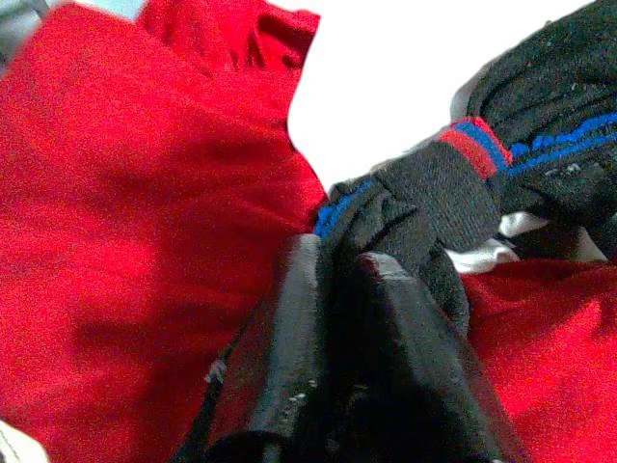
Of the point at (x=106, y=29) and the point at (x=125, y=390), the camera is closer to the point at (x=125, y=390).
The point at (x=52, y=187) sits 13.1 centimetres from the camera.
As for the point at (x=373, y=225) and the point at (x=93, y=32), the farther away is the point at (x=93, y=32).
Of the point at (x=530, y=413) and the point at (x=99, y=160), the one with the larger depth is the point at (x=99, y=160).
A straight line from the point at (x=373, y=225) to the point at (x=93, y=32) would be 13.1 centimetres long.
